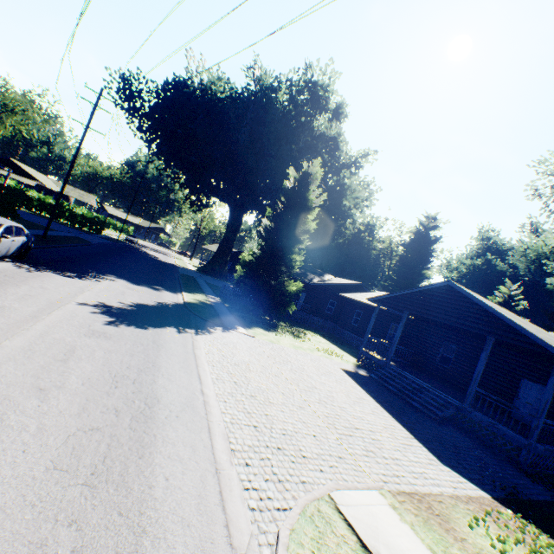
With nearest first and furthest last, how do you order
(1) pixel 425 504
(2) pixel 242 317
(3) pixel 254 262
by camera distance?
(1) pixel 425 504 < (2) pixel 242 317 < (3) pixel 254 262

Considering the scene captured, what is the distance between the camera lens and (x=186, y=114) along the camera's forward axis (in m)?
36.6

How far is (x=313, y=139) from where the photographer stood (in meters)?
48.9

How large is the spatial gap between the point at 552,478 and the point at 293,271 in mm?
17536

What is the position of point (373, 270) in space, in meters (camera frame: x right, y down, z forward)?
(18.25, -1.23, 52.38)

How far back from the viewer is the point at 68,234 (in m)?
29.1

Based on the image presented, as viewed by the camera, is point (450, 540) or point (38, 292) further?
point (38, 292)

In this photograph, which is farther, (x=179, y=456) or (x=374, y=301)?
(x=374, y=301)

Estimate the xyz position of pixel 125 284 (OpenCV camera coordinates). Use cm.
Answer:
(-881, 43, 1616)

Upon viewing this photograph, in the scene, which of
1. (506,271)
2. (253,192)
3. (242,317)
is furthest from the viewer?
(506,271)

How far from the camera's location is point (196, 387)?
7172 mm

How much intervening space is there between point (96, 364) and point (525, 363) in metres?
20.3

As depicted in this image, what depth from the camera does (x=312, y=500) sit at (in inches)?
183

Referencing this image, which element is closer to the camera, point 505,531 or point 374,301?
point 505,531

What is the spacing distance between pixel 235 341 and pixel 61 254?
13.7 meters

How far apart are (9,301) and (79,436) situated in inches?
247

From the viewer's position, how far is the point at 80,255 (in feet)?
65.1

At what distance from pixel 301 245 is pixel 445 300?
10.7 metres

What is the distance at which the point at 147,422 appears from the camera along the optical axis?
5145mm

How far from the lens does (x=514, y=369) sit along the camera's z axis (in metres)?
15.7

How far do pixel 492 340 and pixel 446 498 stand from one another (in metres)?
8.90

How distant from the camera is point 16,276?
10359 mm

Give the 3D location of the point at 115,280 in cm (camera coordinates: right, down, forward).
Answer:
(-933, 23, 1602)
